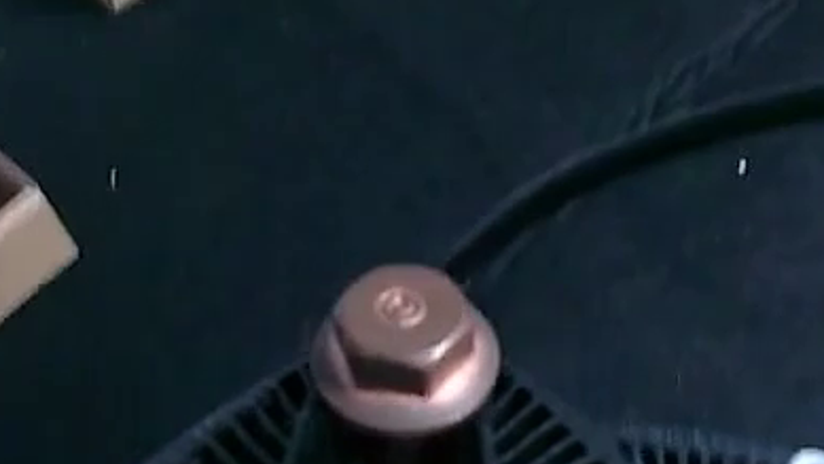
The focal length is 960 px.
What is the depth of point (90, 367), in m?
0.31
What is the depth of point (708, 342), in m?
0.31
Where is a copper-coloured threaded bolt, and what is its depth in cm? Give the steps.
Location: (405, 350)
Opposite edges: (344, 417), (465, 296)
Apparent size = sqrt((465 - 344)^2 + (417 - 296)^2) = 171 px
Actual size ≈ 2.0 cm
Depth = focal length * actual size / apparent size = 960 * 2.0 / 171 = 11.2 cm
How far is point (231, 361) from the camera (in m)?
0.31
